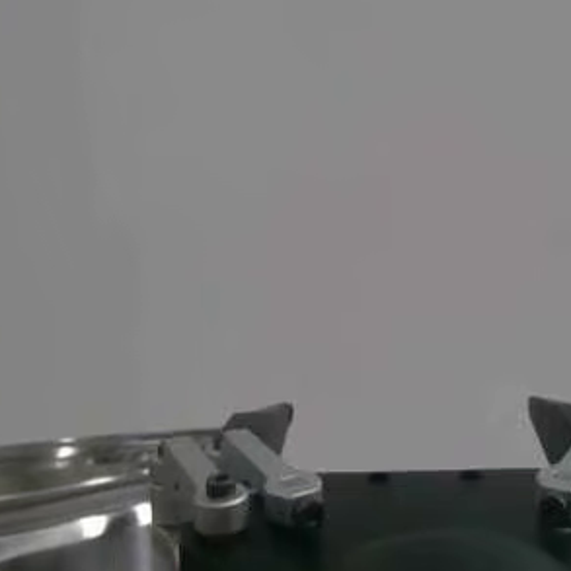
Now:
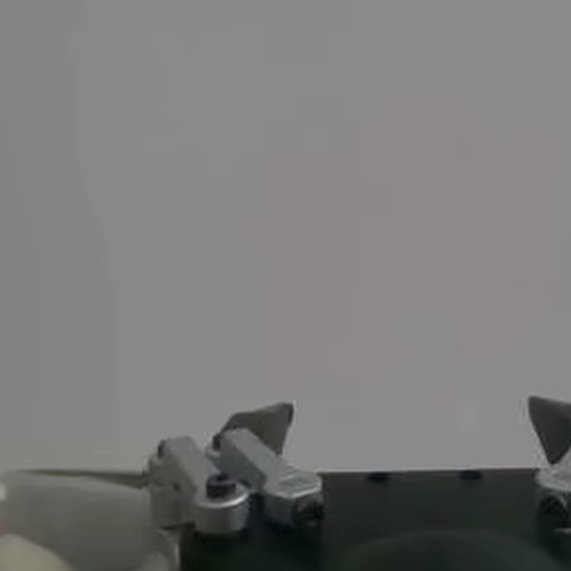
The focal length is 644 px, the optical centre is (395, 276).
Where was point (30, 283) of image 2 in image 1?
[76, 282]
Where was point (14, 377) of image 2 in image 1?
[64, 372]
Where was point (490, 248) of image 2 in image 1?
[515, 226]
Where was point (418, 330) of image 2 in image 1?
[450, 308]
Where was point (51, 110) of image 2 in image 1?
[91, 118]
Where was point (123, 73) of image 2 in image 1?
[158, 80]
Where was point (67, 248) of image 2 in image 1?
[110, 247]
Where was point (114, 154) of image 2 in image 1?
[151, 157]
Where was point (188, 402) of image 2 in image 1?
[231, 389]
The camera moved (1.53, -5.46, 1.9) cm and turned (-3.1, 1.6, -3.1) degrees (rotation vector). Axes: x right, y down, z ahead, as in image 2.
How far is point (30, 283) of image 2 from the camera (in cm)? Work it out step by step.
Same point in image 1: (76, 282)
Lens distortion: small
With the camera's turn undone = (76, 282) rotated by (3.1, -1.6, 3.1) degrees = (54, 229)
Shift in y = 229 - 283 = -54 px
Pixels from centre = 229 - 276 = -47 px
Depth = (focal length * move down - pixels from centre * move ahead) / shift = (644 * (-5.46) - (-47) * 1.9) / (-54) = (-3516.24 - (-89.3)) / (-54) = -3426.94 / (-54) = 63.5 cm
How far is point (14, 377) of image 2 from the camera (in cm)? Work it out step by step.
Same point in image 1: (64, 372)
Lens distortion: small
With the camera's turn undone = (64, 372) rotated by (3.1, -1.6, 3.1) degrees = (39, 319)
Shift in y = 319 - 377 = -58 px
Pixels from centre = 319 - 276 = 43 px
Depth = (focal length * move down - pixels from centre * move ahead) / shift = (644 * (-5.46) - 43 * 1.9) / (-58) = (-3516.24 - 81.7) / (-58) = -3597.94 / (-58) = 62.0 cm
